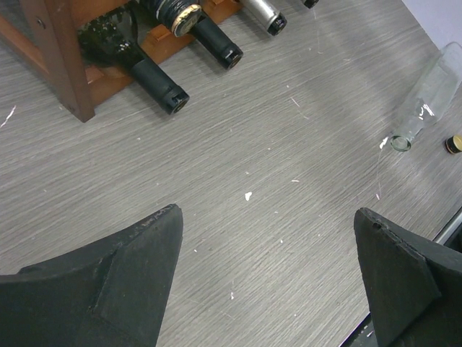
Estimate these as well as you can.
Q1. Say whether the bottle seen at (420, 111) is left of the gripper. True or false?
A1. False

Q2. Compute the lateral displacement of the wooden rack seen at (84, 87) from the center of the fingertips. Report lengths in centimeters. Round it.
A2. 16cm left

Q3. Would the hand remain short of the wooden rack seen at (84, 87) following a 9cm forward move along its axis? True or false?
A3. True

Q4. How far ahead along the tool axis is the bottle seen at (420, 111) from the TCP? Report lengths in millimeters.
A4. 276mm

